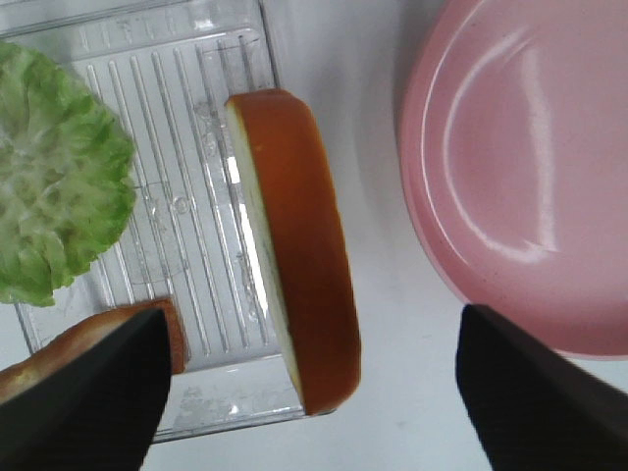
i need the depth for the spot at pixel [429, 145]
Give it in cm. Just the number.
23.8
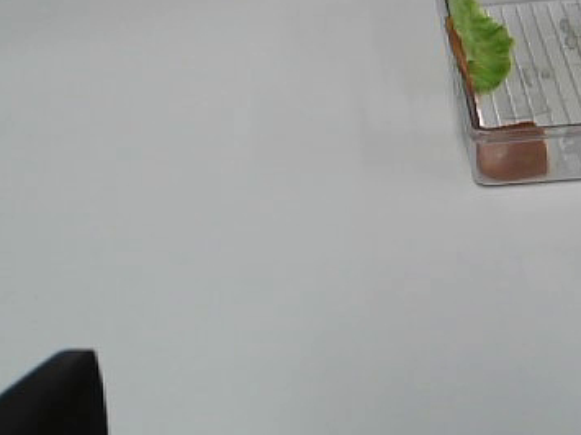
i need the depth for the spot at pixel [319, 134]
Give it in cm. Just the number.
50.8
